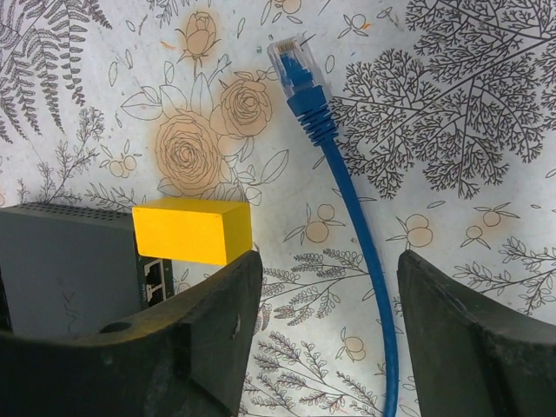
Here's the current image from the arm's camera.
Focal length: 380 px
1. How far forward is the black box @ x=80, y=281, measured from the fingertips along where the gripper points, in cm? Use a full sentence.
In the pointing direction, the distance still to close between the jaws and the black box @ x=80, y=281 is 1.7 cm.
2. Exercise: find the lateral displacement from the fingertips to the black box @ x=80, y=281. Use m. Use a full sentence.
Seen from the wrist camera, the black box @ x=80, y=281 is offset from the fingertips by 0.132 m left.
